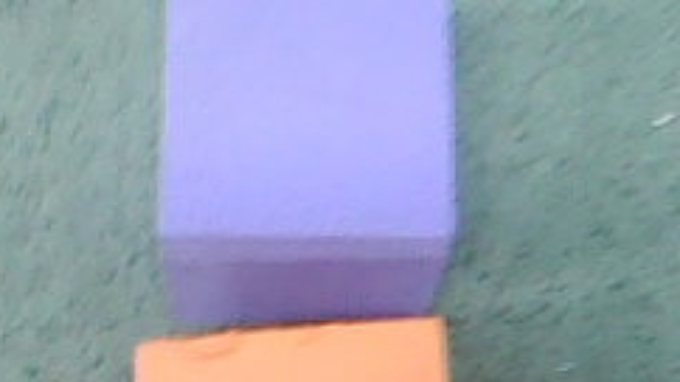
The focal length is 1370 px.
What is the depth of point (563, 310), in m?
0.340
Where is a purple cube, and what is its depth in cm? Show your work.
Pixel: (307, 155)
Edges: (164, 146), (453, 146)
Span in the image = 453 - 164 = 289 px
Physical span ≈ 6.0 cm
Depth = focal length · physical span / span in the image = 1370 · 6.0 / 289 = 28.4 cm
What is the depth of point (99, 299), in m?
0.330
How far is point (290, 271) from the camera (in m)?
0.293
